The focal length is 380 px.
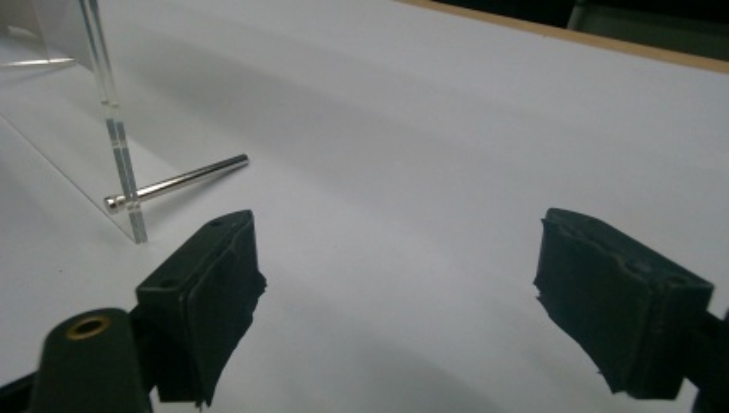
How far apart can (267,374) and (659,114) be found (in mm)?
295

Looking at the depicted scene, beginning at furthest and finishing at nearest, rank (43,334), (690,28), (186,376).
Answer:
(690,28) > (43,334) > (186,376)

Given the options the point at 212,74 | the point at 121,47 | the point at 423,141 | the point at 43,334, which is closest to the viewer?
the point at 43,334

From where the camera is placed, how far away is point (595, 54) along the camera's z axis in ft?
1.089

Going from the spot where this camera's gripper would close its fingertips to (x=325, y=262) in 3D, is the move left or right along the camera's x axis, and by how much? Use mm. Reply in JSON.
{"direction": "left", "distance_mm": 25}

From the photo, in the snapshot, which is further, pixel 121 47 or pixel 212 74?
pixel 121 47

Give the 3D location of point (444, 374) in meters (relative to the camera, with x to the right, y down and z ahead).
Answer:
(0.028, 0.057, 0.127)

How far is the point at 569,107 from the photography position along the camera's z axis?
0.260 meters

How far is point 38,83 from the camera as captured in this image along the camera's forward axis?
0.277 meters

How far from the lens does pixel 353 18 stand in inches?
15.53

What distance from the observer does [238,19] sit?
38.7 centimetres

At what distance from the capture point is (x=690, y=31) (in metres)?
1.278

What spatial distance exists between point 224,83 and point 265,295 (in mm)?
194

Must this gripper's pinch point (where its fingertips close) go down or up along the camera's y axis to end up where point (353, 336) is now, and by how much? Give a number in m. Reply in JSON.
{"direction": "down", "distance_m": 0.041}

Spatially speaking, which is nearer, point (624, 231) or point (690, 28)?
point (624, 231)

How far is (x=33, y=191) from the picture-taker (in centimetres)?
19.0

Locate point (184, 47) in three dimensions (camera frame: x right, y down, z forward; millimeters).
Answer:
(-159, -141, 330)

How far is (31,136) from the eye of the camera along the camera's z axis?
0.740 ft

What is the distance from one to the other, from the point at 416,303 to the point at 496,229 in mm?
58

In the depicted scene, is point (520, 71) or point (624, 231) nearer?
point (624, 231)

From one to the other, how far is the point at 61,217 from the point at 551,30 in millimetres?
489

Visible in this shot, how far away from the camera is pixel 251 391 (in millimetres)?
121

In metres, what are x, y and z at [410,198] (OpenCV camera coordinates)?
(0.024, -0.004, 0.191)

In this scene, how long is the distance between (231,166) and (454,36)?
0.261 meters

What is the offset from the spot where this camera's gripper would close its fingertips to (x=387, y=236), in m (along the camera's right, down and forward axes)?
(0.002, 0.007, 0.060)

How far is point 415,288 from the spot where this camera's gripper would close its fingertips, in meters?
0.050

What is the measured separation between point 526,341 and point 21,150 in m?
0.282
